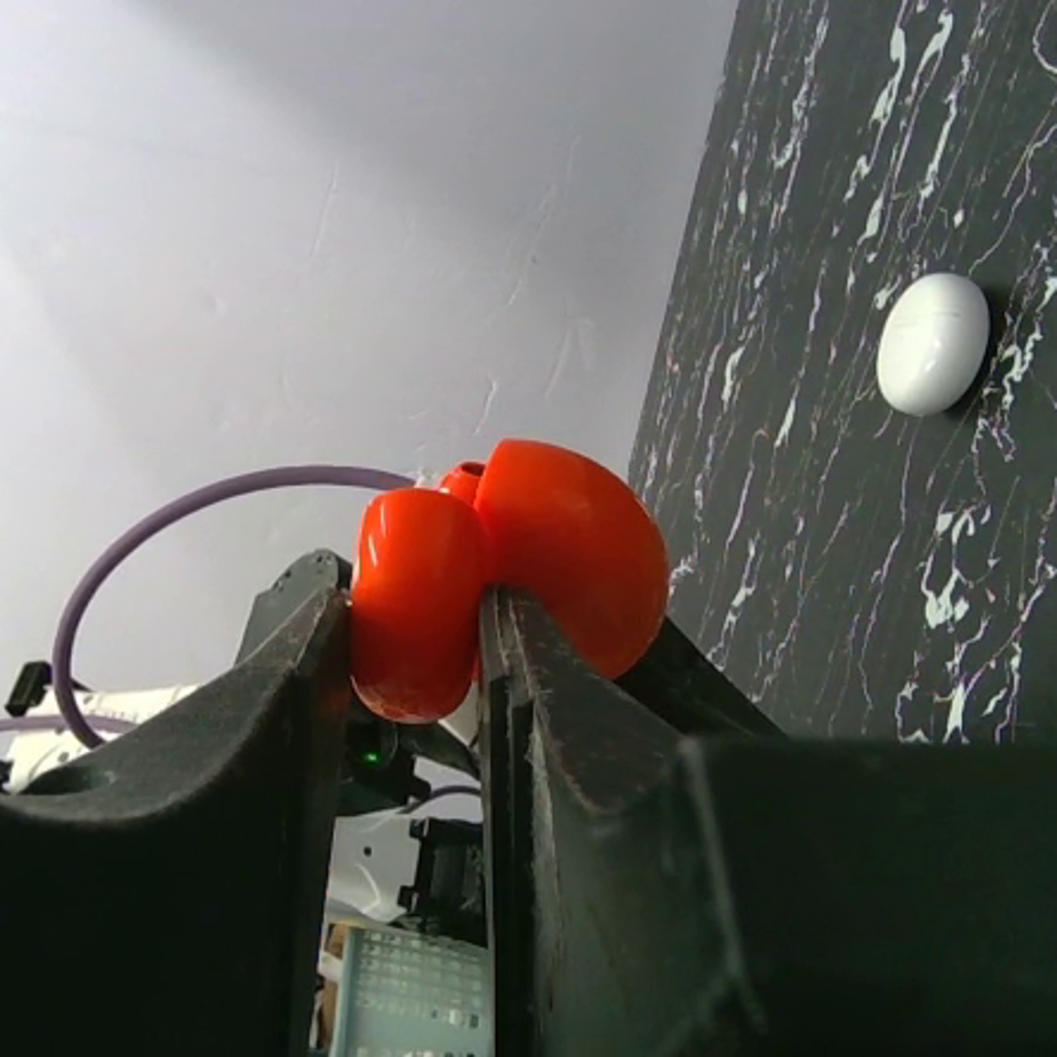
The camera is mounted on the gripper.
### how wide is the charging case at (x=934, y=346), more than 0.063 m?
no

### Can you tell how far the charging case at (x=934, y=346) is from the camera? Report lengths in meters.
About 0.311 m.

